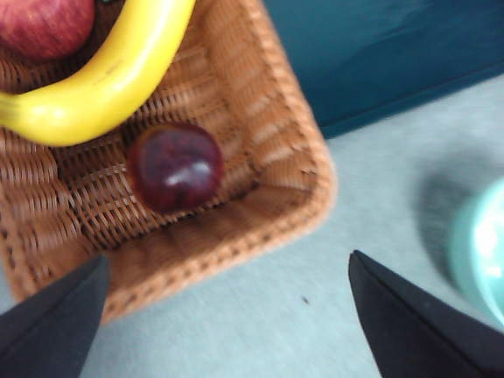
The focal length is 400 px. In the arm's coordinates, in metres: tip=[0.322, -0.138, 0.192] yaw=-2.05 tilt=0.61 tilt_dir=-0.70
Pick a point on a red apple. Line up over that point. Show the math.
Red apple: pixel (30, 3)
Where the gripper would land: (204, 264)
Offset right in the picture ≈ -0.101 m
Offset up in the picture ≈ 0.145 m
Picture right, in the arm's axes = (cos(yaw), sin(yaw)) = (cos(-2.05), sin(-2.05)) = (-0.461, -0.887)
Picture up, in the arm's axes = (-sin(yaw), cos(yaw)) = (0.887, -0.461)
Move = offset right * picture right + offset up * picture up = -0.101 * (-0.461, -0.887) + 0.145 * (0.887, -0.461) = (0.175, 0.023) m
Goal = tip + move = (0.322, -0.138) + (0.175, 0.023) = (0.497, -0.115) m
Distance to move = sqrt(0.175^2 + 0.023^2) = 0.177 m
Already lined up (within 0.02 m)? 0.177 >= 0.02, so no
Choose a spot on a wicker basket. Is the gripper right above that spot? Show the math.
Wicker basket: pixel (285, 169)
Where the gripper would land: (204, 264)
Offset right in the picture ≈ 0.058 m
Offset up in the picture ≈ 0.063 m
Picture right, in the arm's axes = (cos(yaw), sin(yaw)) = (cos(-2.05), sin(-2.05)) = (-0.461, -0.887)
Picture up, in the arm's axes = (-sin(yaw), cos(yaw)) = (0.887, -0.461)
Move = offset right * picture right + offset up * picture up = 0.058 * (-0.461, -0.887) + 0.063 * (0.887, -0.461) = (0.029, -0.080) m
Goal = tip + move = (0.322, -0.138) + (0.029, -0.080) = (0.351, -0.218) m
Distance to move = sqrt(0.029^2 + (-0.080)^2) = 0.085 m
Lined up (within 0.02 m)? 0.085 >= 0.02, so no
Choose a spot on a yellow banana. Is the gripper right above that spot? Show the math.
Yellow banana: pixel (111, 63)
Where the gripper would land: (204, 264)
Offset right in the picture ≈ -0.059 m
Offset up in the picture ≈ 0.124 m
Picture right, in the arm's axes = (cos(yaw), sin(yaw)) = (cos(-2.05), sin(-2.05)) = (-0.461, -0.887)
Picture up, in the arm's axes = (-sin(yaw), cos(yaw)) = (0.887, -0.461)
Move = offset right * picture right + offset up * picture up = -0.059 * (-0.461, -0.887) + 0.124 * (0.887, -0.461) = (0.137, -0.005) m
Goal = tip + move = (0.322, -0.138) + (0.137, -0.005) = (0.459, -0.143) m
Distance to move = sqrt(0.137^2 + (-0.005)^2) = 0.137 m
Lined up (within 0.02 m)? 0.137 >= 0.02, so no
